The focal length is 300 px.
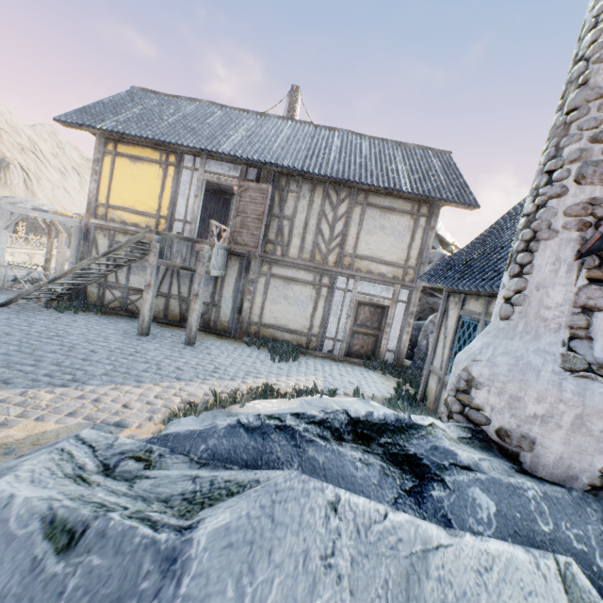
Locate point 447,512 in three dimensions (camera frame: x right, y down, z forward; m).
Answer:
(1.01, 1.47, 2.10)

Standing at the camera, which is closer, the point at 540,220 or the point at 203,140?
the point at 540,220

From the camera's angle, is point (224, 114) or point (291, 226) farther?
point (224, 114)

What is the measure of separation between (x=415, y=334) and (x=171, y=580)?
41.0 feet

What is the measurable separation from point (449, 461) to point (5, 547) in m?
2.52

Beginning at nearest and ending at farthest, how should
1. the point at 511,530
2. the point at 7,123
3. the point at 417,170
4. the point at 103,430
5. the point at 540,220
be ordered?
the point at 511,530
the point at 540,220
the point at 103,430
the point at 417,170
the point at 7,123

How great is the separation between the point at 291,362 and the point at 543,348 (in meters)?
7.07

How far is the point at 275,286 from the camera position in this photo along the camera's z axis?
409 inches

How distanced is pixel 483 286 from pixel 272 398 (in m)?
4.34

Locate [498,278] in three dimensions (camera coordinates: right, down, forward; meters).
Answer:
(3.15, -0.37, 4.80)

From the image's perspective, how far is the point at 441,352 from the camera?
688cm

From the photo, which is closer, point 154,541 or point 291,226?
point 154,541

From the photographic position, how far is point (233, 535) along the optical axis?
50.3 inches

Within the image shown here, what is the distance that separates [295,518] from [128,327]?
31.3ft

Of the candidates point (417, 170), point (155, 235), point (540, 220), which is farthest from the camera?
point (417, 170)

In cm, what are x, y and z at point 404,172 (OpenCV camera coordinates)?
(356, -444, 1041)

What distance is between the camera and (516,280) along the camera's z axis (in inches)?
118

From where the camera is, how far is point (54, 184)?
71.1 metres

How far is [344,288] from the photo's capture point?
10328 mm

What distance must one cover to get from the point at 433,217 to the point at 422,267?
5.57 feet

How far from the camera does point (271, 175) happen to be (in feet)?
33.0

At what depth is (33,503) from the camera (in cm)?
118

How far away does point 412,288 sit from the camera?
1027cm
